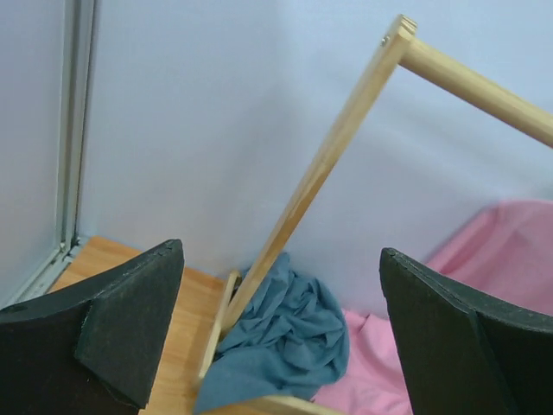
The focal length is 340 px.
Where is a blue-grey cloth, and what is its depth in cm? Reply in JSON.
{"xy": [287, 346], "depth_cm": 60.9}
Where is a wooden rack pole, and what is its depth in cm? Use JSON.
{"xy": [425, 60], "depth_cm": 31.3}
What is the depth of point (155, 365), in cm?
12.2
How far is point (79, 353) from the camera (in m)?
0.076
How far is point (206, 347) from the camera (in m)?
0.558
